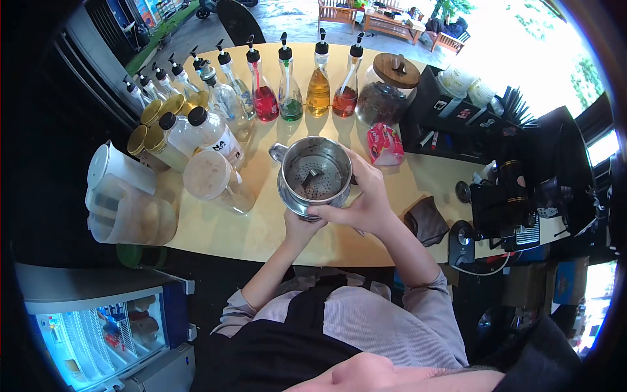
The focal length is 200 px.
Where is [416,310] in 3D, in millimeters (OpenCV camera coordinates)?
(174, 191, 287)

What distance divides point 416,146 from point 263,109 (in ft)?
1.481

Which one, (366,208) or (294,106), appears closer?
(366,208)

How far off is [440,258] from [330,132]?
0.498 m

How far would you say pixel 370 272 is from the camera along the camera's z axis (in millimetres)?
624

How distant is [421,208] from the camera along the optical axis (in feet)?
1.690

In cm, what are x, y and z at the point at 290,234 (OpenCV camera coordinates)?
(-5.9, 7.0, 42.6)

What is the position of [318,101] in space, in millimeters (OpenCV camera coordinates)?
(3, -282, 512)

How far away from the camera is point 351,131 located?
0.572 m

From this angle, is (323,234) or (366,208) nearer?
(366,208)

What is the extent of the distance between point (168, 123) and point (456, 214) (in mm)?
816

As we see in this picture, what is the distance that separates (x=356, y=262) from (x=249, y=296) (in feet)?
0.911

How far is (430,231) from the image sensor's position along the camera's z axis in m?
0.508

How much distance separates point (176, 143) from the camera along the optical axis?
0.384 m

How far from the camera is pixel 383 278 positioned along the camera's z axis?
0.610 metres

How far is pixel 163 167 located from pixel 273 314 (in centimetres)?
57.4

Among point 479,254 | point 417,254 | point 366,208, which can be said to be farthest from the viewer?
point 479,254

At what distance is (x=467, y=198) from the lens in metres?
0.540

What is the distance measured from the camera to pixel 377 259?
19.74 inches

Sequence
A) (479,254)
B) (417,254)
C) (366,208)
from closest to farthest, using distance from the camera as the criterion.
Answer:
(366,208), (417,254), (479,254)

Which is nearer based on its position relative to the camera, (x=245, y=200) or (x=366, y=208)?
(x=366, y=208)

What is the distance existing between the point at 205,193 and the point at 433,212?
57.4 cm

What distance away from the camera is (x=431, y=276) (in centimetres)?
32.3
